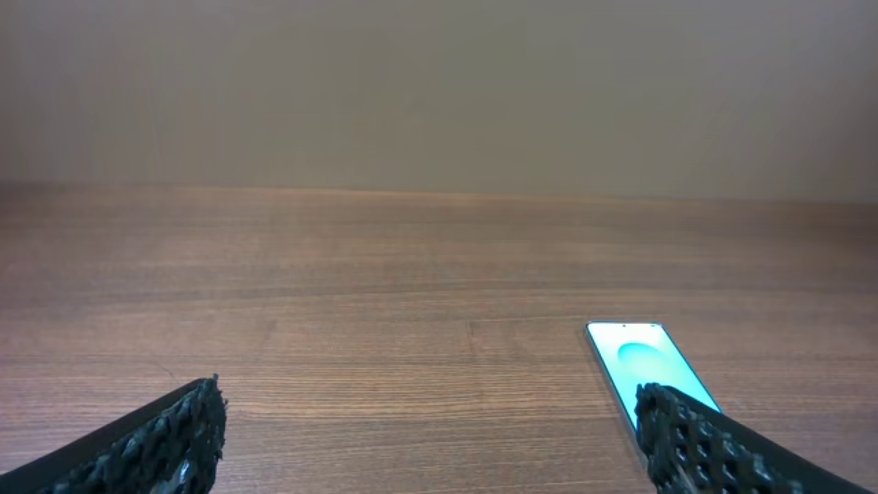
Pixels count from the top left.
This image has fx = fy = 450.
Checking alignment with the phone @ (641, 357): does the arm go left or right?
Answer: Right
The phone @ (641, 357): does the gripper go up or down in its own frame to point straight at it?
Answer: Down
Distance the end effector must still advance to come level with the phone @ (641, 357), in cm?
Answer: 21.0 cm
